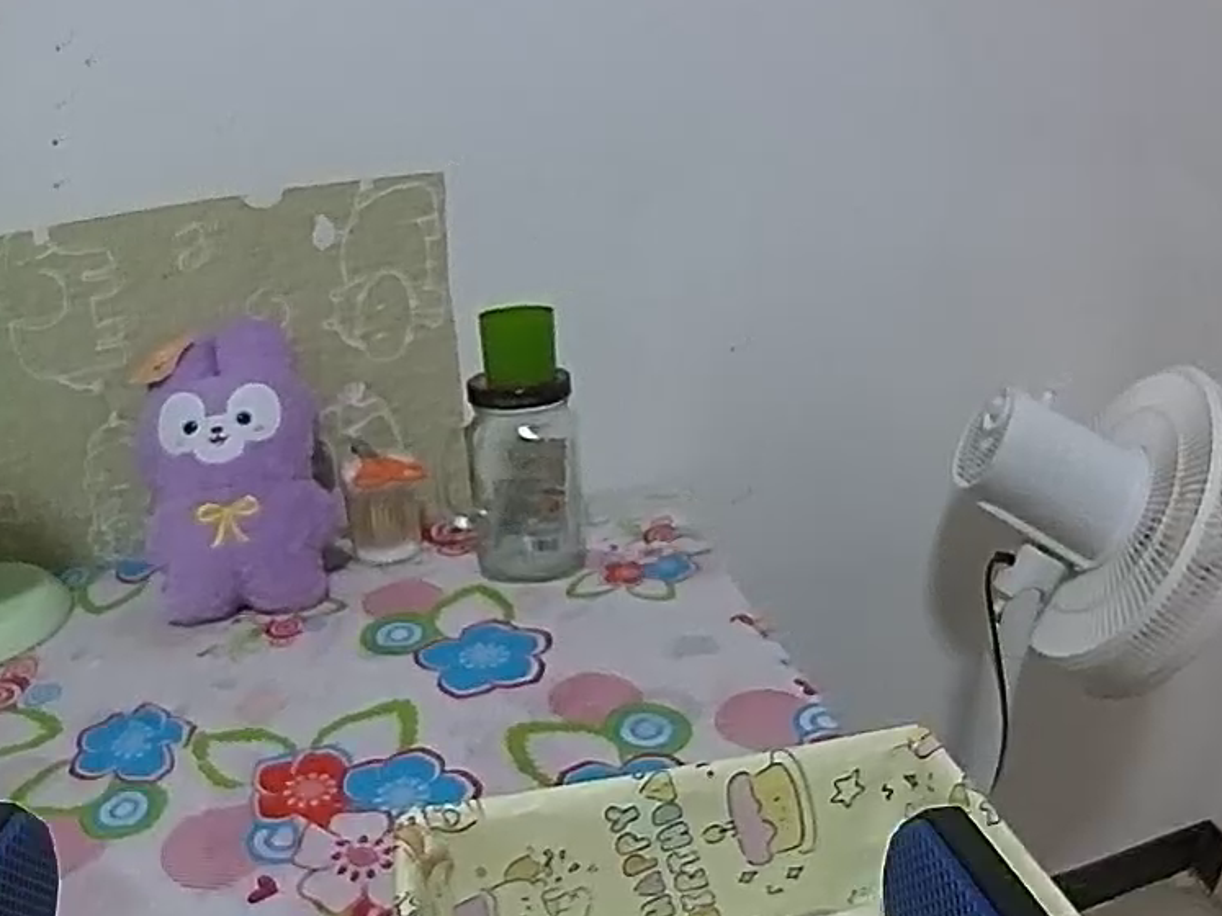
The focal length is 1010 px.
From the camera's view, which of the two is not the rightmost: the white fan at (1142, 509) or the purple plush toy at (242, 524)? the purple plush toy
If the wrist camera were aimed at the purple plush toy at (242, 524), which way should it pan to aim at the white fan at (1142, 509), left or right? right
